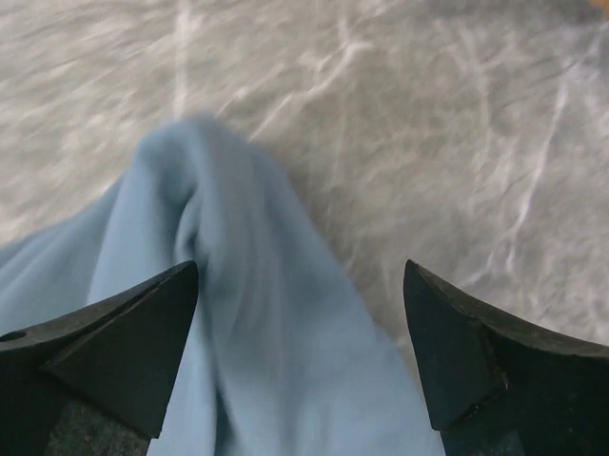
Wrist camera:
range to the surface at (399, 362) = 10.1 in
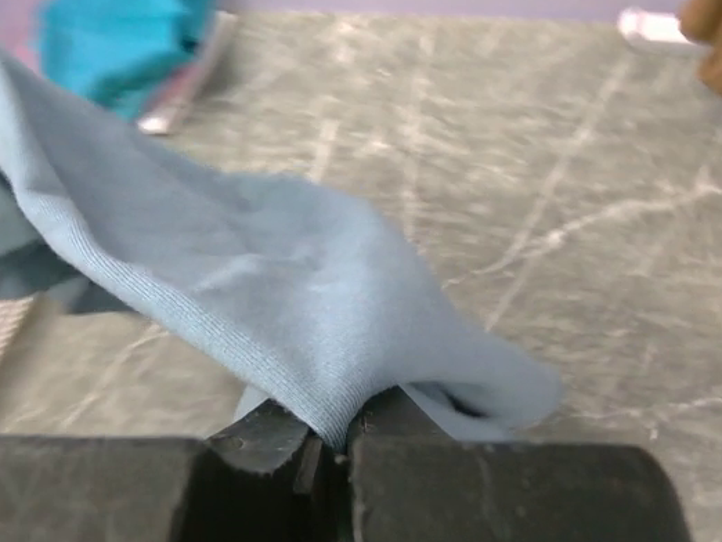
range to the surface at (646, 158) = 19.9 in
